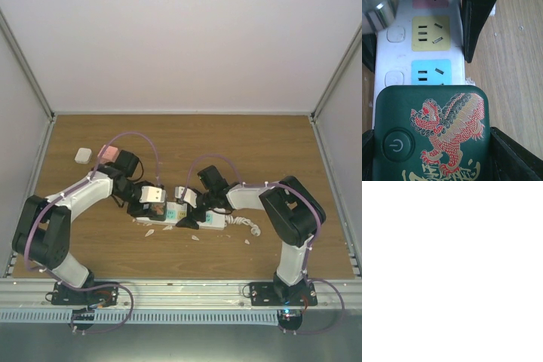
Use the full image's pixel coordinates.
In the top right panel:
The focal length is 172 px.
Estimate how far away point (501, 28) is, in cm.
18.1
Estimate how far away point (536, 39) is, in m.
0.177
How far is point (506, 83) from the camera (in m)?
0.170
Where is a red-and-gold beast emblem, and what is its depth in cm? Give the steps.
Pixel: (447, 130)
Endpoints: (445, 104), (458, 170)
Span in the image = sqrt((458 - 445)**2 + (170 - 104)**2) = 67 px
Physical span ~ 2.8 cm
Distance = focal length * physical span / span in the image = 172 * 2.8 / 67 = 7.2 cm
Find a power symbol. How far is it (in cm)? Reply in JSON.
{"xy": [397, 145], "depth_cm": 7.3}
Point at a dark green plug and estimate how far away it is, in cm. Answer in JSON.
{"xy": [431, 102], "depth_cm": 7.6}
